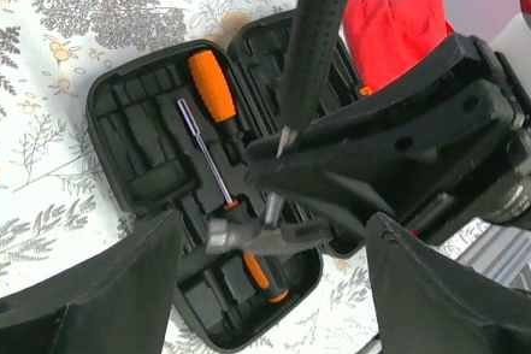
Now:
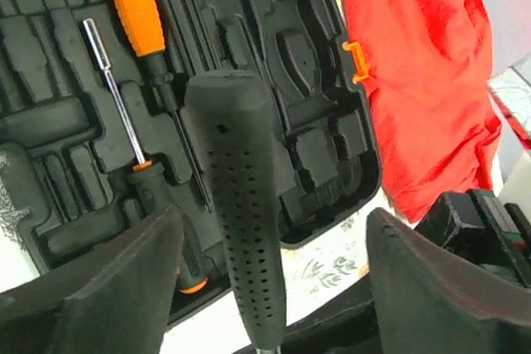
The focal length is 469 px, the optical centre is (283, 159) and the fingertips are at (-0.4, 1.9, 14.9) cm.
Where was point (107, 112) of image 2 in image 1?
[202, 167]
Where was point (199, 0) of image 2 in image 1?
[254, 73]
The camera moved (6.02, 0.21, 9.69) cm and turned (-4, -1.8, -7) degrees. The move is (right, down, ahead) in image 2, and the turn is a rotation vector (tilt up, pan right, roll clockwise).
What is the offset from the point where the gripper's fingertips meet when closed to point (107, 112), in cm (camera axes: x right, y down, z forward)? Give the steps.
In image 1: (202, 167)
Lens distortion: small
Corrected for the turn = (202, 167) rotated by (4, 1.8, 7) degrees = (219, 125)
Shift in x = 219 − 107 = 112 px
Pixels from centre = 219 − 283 = -64 px
Depth = (focal length × move right − pixels from centre × move ahead) / shift = (469 × 6.02 − (-64) × 9.69) / 112 = (2823.38 − (-620.16)) / 112 = 3443.54 / 112 = 30.7 cm
Right of the camera = (x − centre x) × depth / focal length = (107 − 283) × 30.7 / 469 = -11.5 cm
Down from the camera = (y − centre y) × depth / focal length = (112 − 159) × 30.7 / 469 = -3.1 cm
From the fingertips = (right, down, depth) − fingertips = (-11.5, -3.1, 30.7) − (-0.4, 1.9, 14.9) = (-11.1, -5.0, 15.8) cm
Between the fingers? no
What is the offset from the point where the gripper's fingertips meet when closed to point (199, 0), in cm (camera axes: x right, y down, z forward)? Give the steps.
In image 1: (254, 73)
Lens distortion: small
Corrected for the turn = (254, 73) rotated by (4, 1.8, 7) degrees = (281, 37)
Shift in x = 281 − 199 = 82 px
Pixels from centre = 281 − 283 = -2 px
Depth = (focal length × move right − pixels from centre × move ahead) / shift = (469 × 6.02 − (-2) × 9.69) / 82 = (2823.38 − (-19.38)) / 82 = 2842.76 / 82 = 34.7 cm
Right of the camera = (x − centre x) × depth / focal length = (199 − 283) × 34.7 / 469 = -6.2 cm
Down from the camera = (y − centre y) × depth / focal length = (0 − 159) × 34.7 / 469 = -11.8 cm
From the fingertips = (right, down, depth) − fingertips = (-6.2, -11.8, 34.7) − (-0.4, 1.9, 14.9) = (-5.8, -13.7, 19.8) cm
Between the fingers? no
